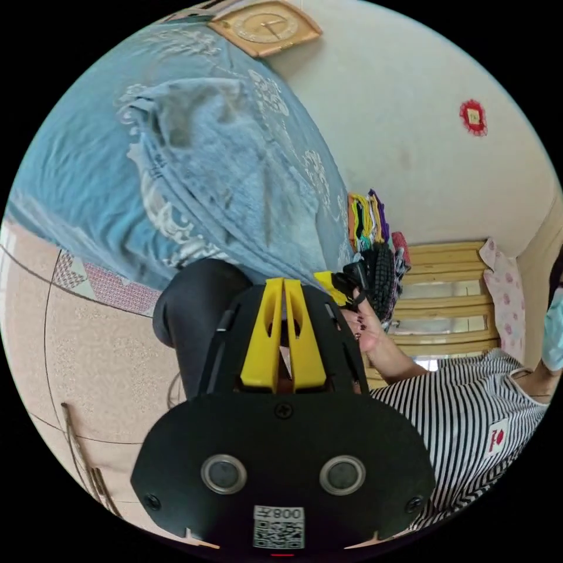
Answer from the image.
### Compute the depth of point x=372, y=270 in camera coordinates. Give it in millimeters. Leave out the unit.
886

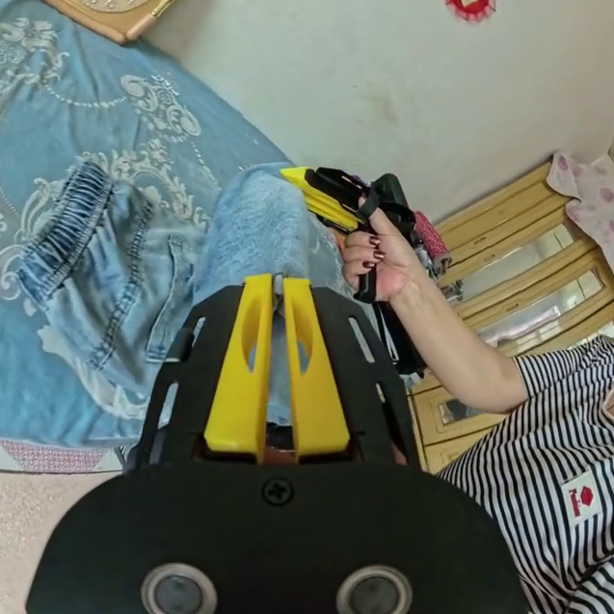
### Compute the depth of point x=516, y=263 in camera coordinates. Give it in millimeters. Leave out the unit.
1674

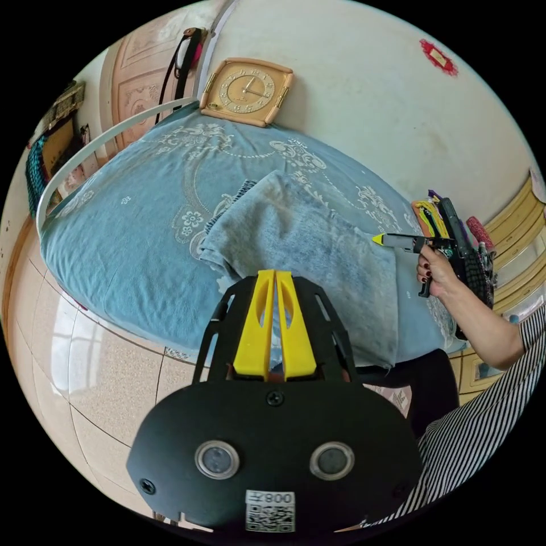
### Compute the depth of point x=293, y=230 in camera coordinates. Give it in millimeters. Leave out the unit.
270

